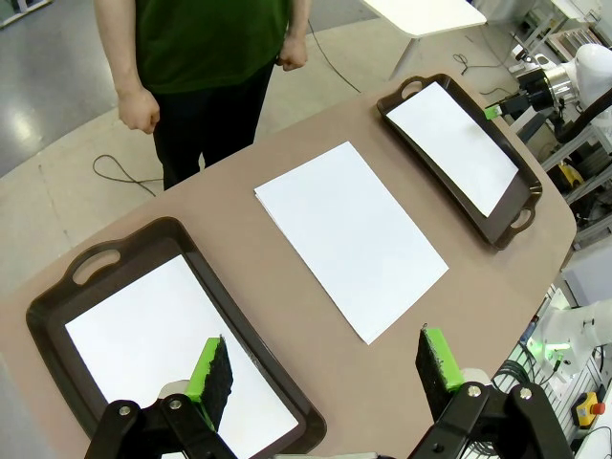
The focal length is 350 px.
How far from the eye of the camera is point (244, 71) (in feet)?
2.111

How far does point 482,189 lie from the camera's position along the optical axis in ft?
2.178

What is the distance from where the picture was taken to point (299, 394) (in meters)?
0.439

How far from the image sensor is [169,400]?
0.319 ft

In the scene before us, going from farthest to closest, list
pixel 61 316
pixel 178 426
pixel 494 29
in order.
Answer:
pixel 494 29 → pixel 61 316 → pixel 178 426

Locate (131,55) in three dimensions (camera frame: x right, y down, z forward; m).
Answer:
(-0.308, -0.314, 0.505)

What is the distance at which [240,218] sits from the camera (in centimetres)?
53.2

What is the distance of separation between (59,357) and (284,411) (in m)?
0.336

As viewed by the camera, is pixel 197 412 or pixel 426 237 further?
pixel 426 237

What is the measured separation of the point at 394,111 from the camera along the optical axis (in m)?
0.684

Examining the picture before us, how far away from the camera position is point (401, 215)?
59.9cm

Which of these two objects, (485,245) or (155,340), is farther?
(485,245)

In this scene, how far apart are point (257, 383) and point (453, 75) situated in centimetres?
86.9

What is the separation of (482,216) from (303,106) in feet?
4.514

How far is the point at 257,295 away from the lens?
496 millimetres

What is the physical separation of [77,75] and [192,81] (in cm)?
160.4

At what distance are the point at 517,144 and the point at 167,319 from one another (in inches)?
34.53

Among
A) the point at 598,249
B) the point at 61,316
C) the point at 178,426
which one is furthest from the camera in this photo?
the point at 598,249

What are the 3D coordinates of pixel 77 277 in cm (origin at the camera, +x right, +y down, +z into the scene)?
(-33.6, 6.7, 43.3)

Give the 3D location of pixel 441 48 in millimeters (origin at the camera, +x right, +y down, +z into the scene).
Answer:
(1089, -1471, 2335)

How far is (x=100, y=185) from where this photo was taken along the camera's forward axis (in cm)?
139.3

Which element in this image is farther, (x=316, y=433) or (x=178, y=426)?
(x=316, y=433)

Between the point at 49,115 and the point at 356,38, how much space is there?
2.016 m
